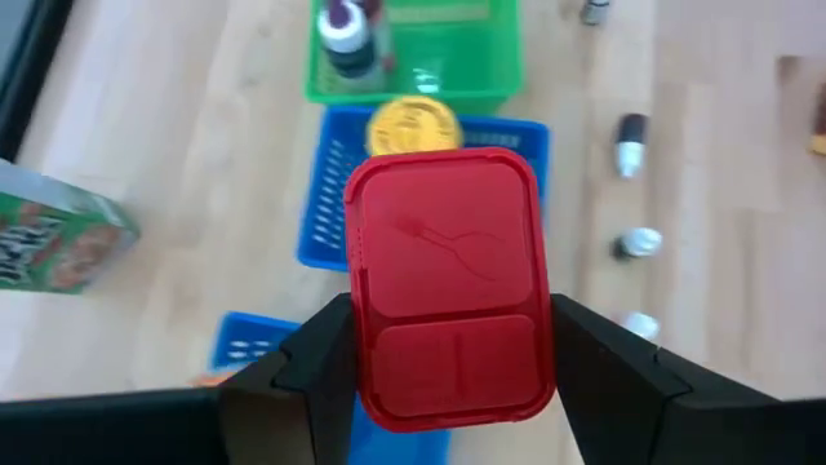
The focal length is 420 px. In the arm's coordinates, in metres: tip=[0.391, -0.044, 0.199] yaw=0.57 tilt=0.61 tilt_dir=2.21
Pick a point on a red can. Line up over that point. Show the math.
Red can: at (449, 284)
Where the gripper would land: (455, 309)
Error right in the picture ≈ -0.002 m
Error up in the picture ≈ 0.004 m
Picture right, in the arm's axes = (cos(yaw), sin(yaw)) = (cos(0.57), sin(0.57)) = (0.842, 0.540)
Picture up, in the arm's axes = (-sin(yaw), cos(yaw)) = (-0.540, 0.842)
Move = error right × picture right + error up × picture up = -0.002 × (0.842, 0.540) + 0.004 × (-0.540, 0.842) = (-0.004, 0.002) m
New position = tip + move = (0.391, -0.044) + (-0.004, 0.002) = (0.387, -0.042) m
Distance to move = √((-0.004)² + 0.002²) = 0.004 m
Lined up already (within 0.02 m)? 0.004 < 0.02, so yes
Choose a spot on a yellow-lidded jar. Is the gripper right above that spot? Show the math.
Yellow-lidded jar: at (413, 127)
Where the gripper would land: (455, 309)
Error right in the picture ≈ -0.017 m
Error up in the picture ≈ 0.103 m
Picture right, in the arm's axes = (cos(yaw), sin(yaw)) = (cos(0.57), sin(0.57)) = (0.842, 0.540)
Picture up, in the arm's axes = (-sin(yaw), cos(yaw)) = (-0.540, 0.842)
Move = error right × picture right + error up × picture up = -0.017 × (0.842, 0.540) + 0.103 × (-0.540, 0.842) = (-0.070, 0.078) m
New position = tip + move = (0.391, -0.044) + (-0.070, 0.078) = (0.321, 0.034) m
Distance to move = √((-0.070)² + 0.078²) = 0.105 m
Lined up (within 0.02 m)? 0.105 ≥ 0.02, so no
